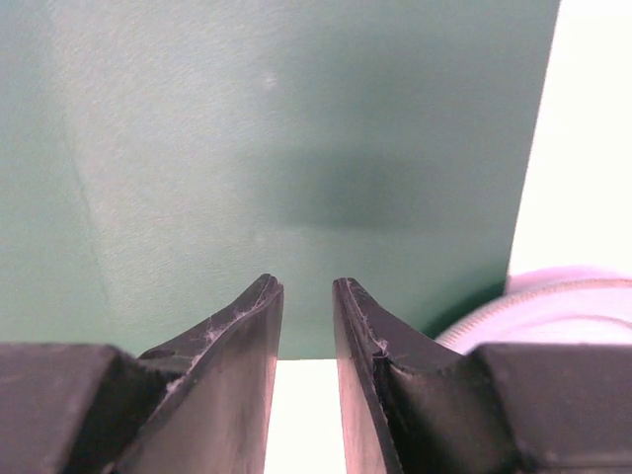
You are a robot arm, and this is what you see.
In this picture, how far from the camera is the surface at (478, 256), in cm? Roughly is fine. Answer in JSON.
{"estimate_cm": 22}
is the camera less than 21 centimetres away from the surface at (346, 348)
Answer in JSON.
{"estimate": true}
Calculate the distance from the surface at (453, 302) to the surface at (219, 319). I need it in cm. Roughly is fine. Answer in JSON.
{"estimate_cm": 17}
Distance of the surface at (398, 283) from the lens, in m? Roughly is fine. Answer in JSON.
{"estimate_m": 0.23}
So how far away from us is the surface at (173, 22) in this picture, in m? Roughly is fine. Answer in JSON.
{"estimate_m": 0.17}
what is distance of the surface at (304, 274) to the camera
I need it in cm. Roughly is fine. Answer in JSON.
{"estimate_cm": 22}
